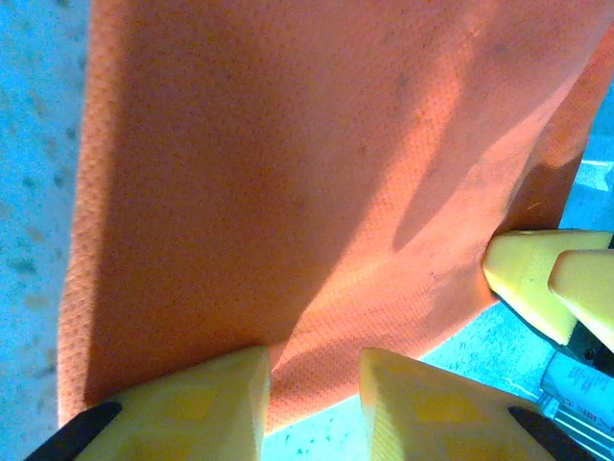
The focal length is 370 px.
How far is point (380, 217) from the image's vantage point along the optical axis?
0.100m

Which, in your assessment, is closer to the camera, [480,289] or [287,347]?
[287,347]

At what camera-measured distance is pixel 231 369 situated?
0.077m

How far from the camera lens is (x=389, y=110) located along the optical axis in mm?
91

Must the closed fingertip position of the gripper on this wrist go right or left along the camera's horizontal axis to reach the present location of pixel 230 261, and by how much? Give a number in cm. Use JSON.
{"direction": "left", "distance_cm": 1.7}

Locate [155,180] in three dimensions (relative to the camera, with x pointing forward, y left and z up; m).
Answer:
(0.064, 0.026, 0.009)

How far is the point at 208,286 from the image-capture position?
7.6 cm

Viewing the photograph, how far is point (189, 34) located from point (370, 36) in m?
0.040

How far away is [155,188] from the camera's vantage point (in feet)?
0.211

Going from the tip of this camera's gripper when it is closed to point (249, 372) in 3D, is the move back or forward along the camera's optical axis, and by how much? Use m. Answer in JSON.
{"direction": "back", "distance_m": 0.017}

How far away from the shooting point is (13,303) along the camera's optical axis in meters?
0.059

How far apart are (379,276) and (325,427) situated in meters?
0.066

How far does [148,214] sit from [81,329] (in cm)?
2.4

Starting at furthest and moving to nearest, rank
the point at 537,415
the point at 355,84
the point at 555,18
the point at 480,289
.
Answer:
the point at 480,289, the point at 555,18, the point at 355,84, the point at 537,415

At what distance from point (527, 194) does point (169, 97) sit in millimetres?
165

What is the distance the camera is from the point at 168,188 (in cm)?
6.5

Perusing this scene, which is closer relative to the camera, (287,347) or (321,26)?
(321,26)

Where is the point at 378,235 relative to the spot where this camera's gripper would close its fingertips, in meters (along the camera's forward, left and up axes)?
(0.009, -0.018, 0.033)

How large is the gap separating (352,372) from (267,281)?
0.048m

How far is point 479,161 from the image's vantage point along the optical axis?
12.6 cm

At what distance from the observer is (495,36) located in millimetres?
107

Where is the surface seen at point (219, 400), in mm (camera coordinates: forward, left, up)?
(65, 15, -30)

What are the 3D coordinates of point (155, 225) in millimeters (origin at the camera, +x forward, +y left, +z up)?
(66, 27, 1)

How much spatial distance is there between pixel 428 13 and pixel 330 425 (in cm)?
13.5

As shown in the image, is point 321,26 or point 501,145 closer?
point 321,26

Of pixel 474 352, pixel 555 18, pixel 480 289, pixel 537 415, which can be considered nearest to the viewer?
pixel 537 415

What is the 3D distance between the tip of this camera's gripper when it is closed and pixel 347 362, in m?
0.020
